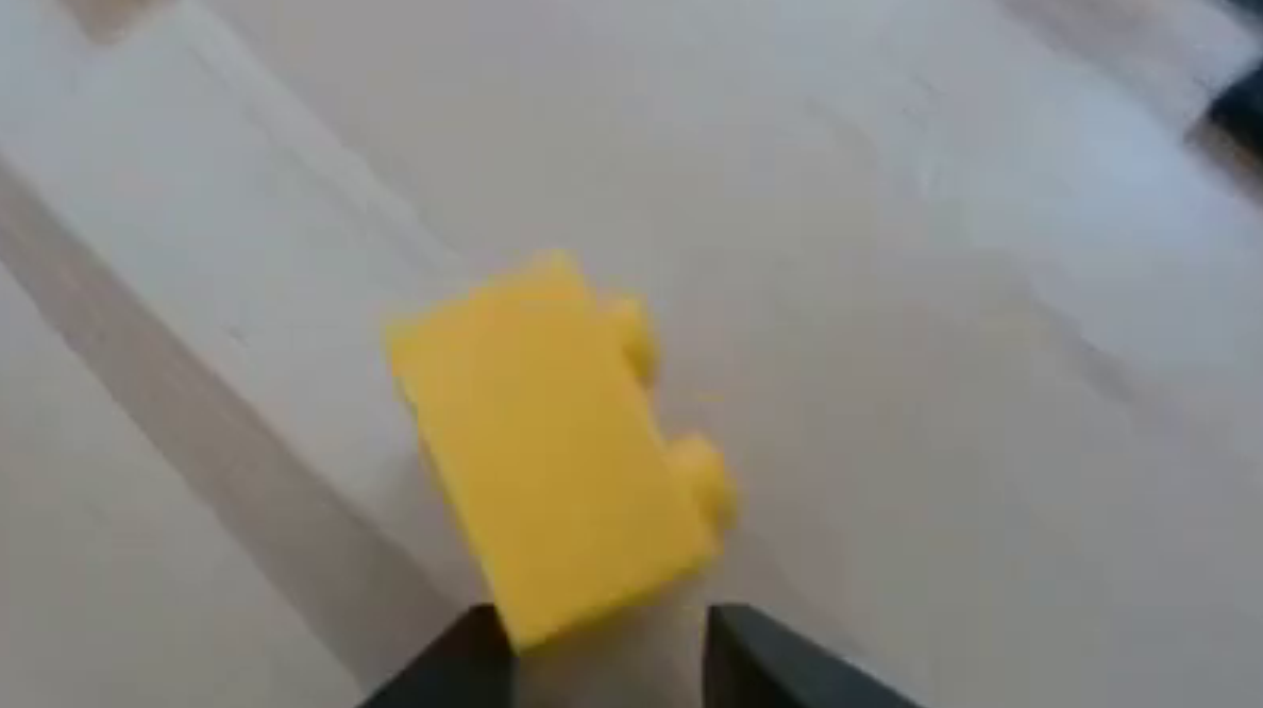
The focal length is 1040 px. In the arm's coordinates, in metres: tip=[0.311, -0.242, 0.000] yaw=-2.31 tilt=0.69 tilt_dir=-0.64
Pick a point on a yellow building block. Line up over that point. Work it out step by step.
Yellow building block: pixel (553, 489)
Going straight down, the gripper lands at: (622, 655)
Offset right in the picture ≈ -0.006 m
Offset up in the picture ≈ 0.011 m
Picture right, in the arm's axes = (cos(yaw), sin(yaw)) = (cos(-2.31), sin(-2.31)) = (-0.674, -0.739)
Picture up, in the arm's axes = (-sin(yaw), cos(yaw)) = (0.739, -0.674)
Move = offset right * picture right + offset up * picture up = -0.006 * (-0.674, -0.739) + 0.011 * (0.739, -0.674) = (0.012, -0.003) m
New position = tip + move = (0.311, -0.242) + (0.012, -0.003) = (0.323, -0.245) m
Distance to move = sqrt(0.012^2 + (-0.003)^2) = 0.012 m
Lined up already (within 0.02 m)? 0.012 < 0.02, so yes
